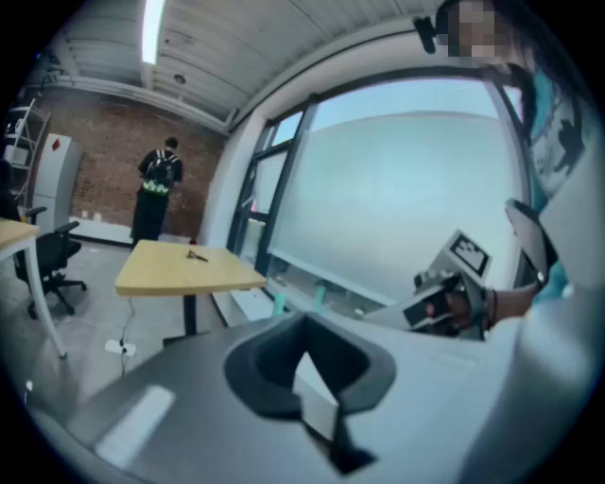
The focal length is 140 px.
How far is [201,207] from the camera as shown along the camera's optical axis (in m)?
2.494

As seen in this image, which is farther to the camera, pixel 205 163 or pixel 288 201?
pixel 205 163

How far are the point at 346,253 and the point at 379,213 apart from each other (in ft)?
1.054

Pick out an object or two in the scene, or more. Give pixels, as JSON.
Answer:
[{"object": "person", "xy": [156, 188]}]

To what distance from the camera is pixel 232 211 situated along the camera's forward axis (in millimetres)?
1896

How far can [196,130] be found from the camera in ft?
6.448

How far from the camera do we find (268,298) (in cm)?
117.1

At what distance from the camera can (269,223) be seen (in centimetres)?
128.7

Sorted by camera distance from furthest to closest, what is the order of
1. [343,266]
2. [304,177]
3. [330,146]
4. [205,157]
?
[205,157]
[304,177]
[330,146]
[343,266]

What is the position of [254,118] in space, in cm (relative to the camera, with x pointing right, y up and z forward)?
(-75.1, 186.4, 172.3)

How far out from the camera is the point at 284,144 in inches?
55.87

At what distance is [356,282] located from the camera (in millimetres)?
809

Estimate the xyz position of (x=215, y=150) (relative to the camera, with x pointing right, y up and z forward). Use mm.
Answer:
(-1834, 1848, 2375)

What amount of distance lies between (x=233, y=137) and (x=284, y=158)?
5.023 feet

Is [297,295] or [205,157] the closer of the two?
[297,295]

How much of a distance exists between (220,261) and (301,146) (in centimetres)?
129.1

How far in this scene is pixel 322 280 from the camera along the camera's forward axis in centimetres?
100.5

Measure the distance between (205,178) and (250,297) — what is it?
265.2 centimetres
